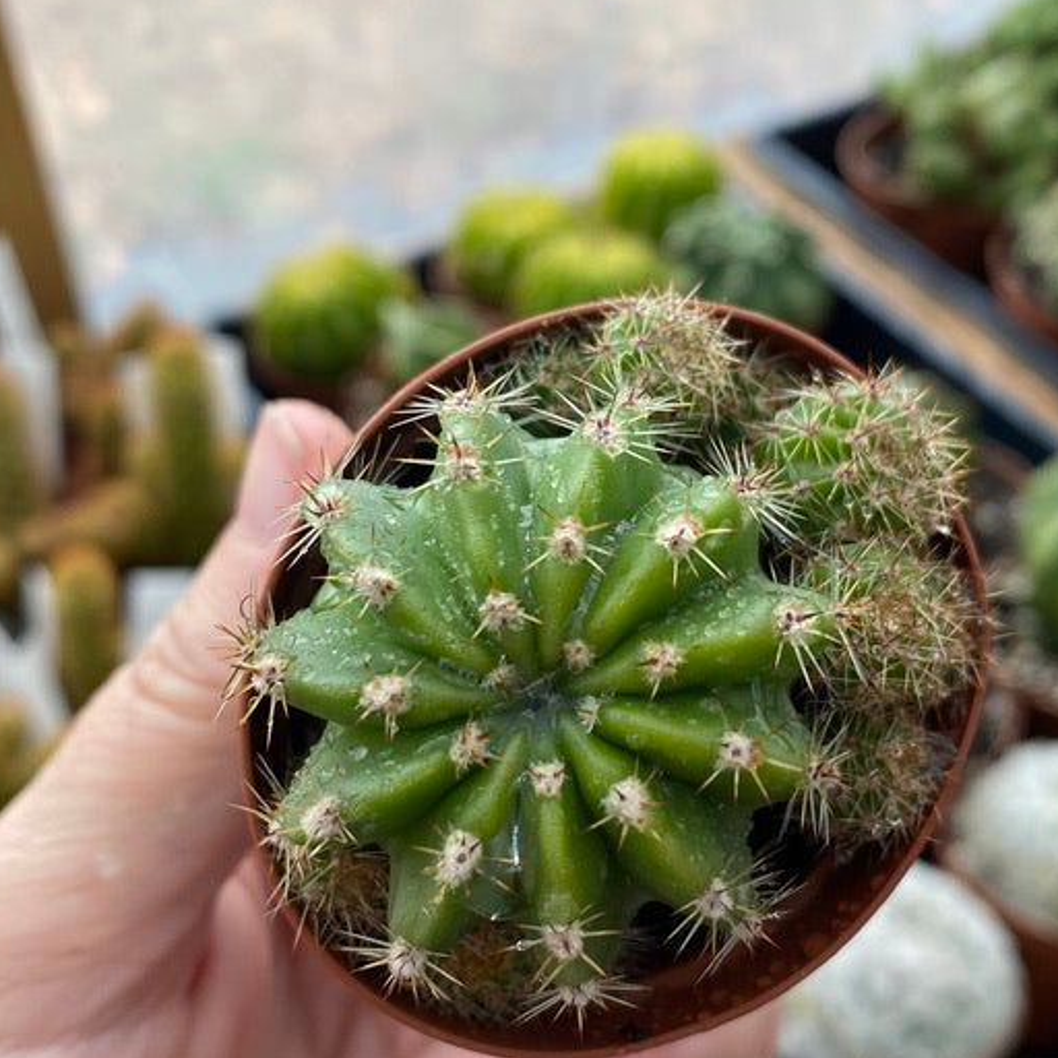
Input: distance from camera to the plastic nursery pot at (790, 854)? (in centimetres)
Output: That's 25.8 cm.
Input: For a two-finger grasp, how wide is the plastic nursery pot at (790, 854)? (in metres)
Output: 0.085 m, roughly.
